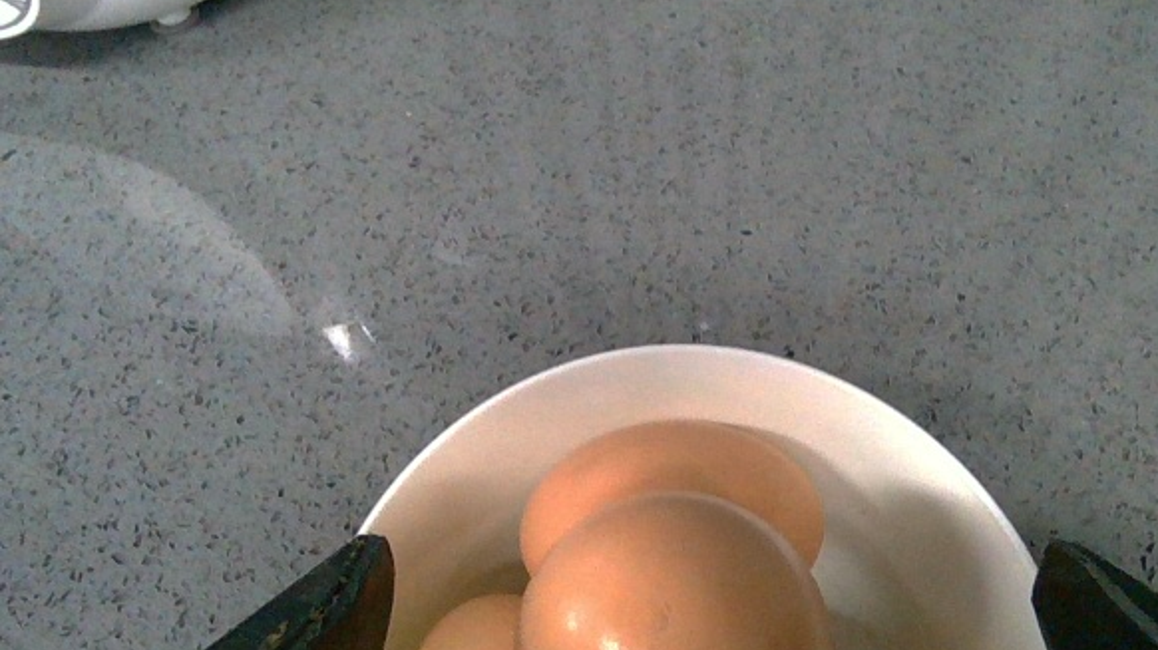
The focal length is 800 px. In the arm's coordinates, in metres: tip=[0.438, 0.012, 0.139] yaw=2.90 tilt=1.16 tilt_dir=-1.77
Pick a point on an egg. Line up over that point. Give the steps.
Egg: pixel (673, 649)
Spot straight below the gripper: (700, 563)
Gap right in the image ≈ -0.004 m
Gap up in the image ≈ -0.012 m
Image right, in the arm's axes = (cos(yaw), sin(yaw)) = (cos(2.90), sin(2.90)) = (-0.971, 0.239)
Image up, in the arm's axes = (-sin(yaw), cos(yaw)) = (-0.239, -0.971)
Move = gap right × image right + gap up × image up = -0.004 × (-0.971, 0.239) + (-0.012) × (-0.239, -0.971) = (0.007, 0.011) m
Goal = tip + move = (0.438, 0.012) + (0.007, 0.011) = (0.445, 0.023) m
Length of the move = √(0.007² + 0.011²) = 0.013 m
Lined up to begin with (within 0.02 m)? 0.013 < 0.02, so yes
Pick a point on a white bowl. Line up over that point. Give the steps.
White bowl: pixel (926, 573)
Spot straight below the gripper: (700, 563)
Gap right in the image ≈ 0.040 m
Gap up in the image ≈ 0.015 m
Image right, in the arm's axes = (cos(yaw), sin(yaw)) = (cos(2.90), sin(2.90)) = (-0.971, 0.239)
Image up, in the arm's axes = (-sin(yaw), cos(yaw)) = (-0.239, -0.971)
Move = gap right × image right + gap up × image up = 0.040 × (-0.971, 0.239) + 0.015 × (-0.239, -0.971) = (-0.042, -0.005) m
Goal = tip + move = (0.438, 0.012) + (-0.042, -0.005) = (0.396, 0.007) m
Length of the move = √((-0.042)² + (-0.005)²) = 0.042 m
Lined up to begin with (within 0.02 m)? 0.042 ≥ 0.02, so no
